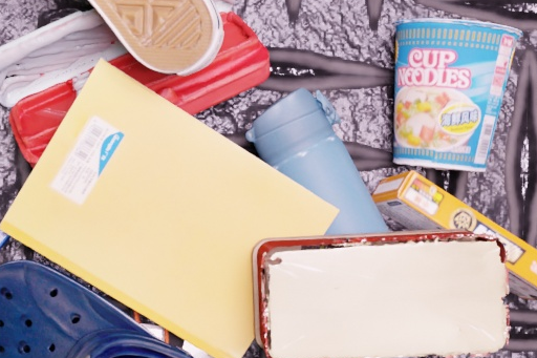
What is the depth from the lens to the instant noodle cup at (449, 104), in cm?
74.5
